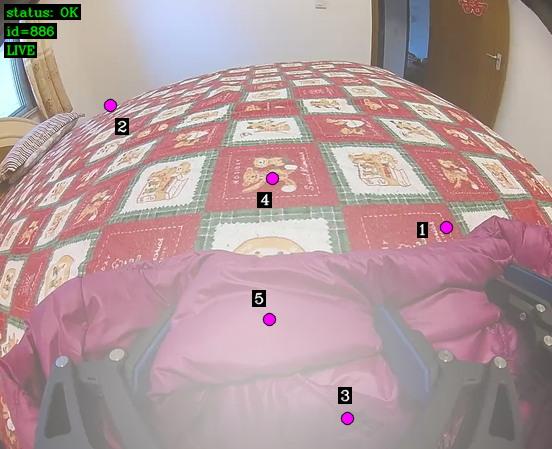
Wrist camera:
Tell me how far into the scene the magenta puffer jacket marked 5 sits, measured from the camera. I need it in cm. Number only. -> 7.8
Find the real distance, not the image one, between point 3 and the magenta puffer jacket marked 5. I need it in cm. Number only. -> 5.0
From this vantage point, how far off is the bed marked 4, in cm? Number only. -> 17.9
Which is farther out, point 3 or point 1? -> point 1
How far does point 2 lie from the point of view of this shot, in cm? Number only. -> 139.0
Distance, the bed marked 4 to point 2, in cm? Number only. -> 213.0
